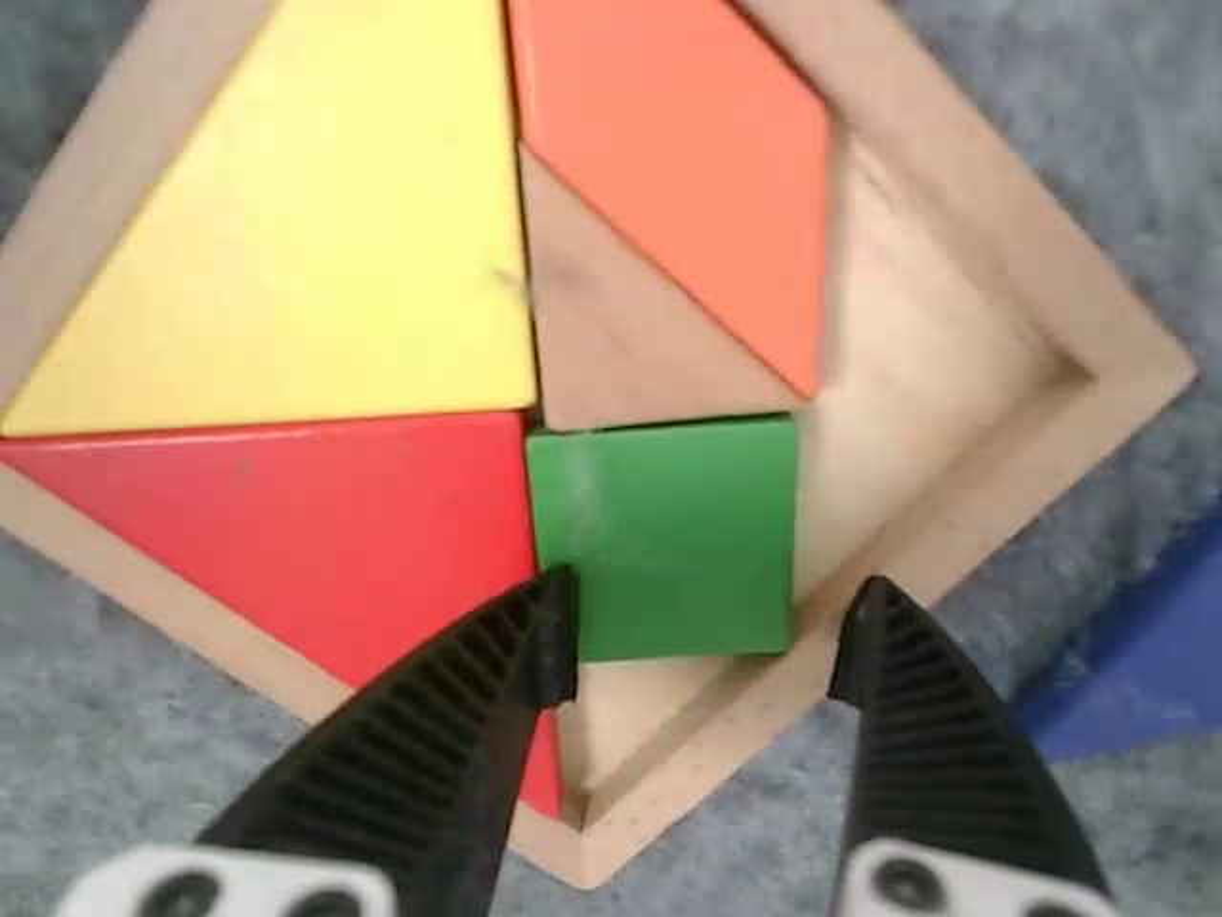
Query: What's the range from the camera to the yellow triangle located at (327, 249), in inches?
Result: 4.3 inches
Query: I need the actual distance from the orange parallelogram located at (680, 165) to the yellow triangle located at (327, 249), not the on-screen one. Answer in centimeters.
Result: 4.5 centimeters
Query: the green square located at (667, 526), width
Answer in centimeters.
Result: 3.7 centimeters
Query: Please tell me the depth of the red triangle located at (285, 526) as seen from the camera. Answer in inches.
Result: 4.9 inches
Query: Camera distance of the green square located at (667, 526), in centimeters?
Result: 12.4 centimeters
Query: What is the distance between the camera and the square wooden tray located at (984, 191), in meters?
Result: 0.111 meters
